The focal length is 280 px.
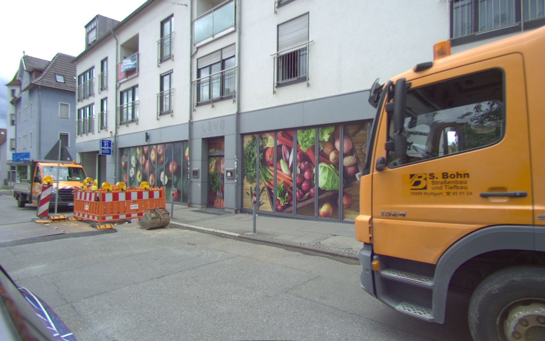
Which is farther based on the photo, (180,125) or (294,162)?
(180,125)

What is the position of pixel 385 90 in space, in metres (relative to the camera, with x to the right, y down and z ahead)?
(1.17, -0.76, 2.82)

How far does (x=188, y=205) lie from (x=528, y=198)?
40.9 feet

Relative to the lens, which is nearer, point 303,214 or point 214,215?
point 303,214

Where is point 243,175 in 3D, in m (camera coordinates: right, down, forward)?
(-0.97, 0.22, 11.08)

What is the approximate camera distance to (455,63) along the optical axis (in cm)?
233

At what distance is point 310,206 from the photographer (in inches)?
358

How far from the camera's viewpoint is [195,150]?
510 inches

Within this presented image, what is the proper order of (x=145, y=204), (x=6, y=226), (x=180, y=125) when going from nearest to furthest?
(x=6, y=226) < (x=145, y=204) < (x=180, y=125)

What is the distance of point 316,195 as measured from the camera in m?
8.94

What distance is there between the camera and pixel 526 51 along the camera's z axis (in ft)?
6.64

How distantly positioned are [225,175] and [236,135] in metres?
1.65

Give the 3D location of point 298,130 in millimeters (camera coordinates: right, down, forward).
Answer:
(1012, -1288, 9467)

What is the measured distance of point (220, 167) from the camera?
12.4 m

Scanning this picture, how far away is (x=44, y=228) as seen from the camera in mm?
8277

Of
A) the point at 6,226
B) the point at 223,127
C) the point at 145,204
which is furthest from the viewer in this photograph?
the point at 223,127

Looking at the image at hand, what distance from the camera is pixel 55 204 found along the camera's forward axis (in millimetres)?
9754

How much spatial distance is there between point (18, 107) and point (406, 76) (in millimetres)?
46169

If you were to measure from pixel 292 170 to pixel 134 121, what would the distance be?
1222cm

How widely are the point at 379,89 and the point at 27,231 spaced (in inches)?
377

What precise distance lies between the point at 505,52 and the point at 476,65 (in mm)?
185

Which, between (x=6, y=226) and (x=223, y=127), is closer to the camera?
(x=6, y=226)

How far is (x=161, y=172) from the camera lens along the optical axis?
15.1 m
